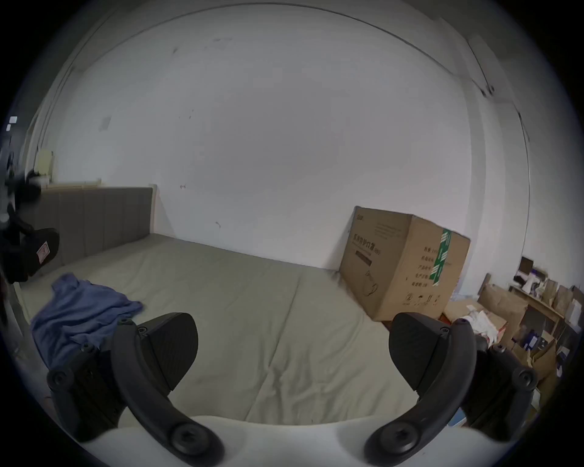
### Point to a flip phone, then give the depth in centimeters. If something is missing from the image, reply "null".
null

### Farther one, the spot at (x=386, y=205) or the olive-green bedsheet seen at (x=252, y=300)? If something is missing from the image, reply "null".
spot at (x=386, y=205)

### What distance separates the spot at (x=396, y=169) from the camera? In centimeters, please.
110.8

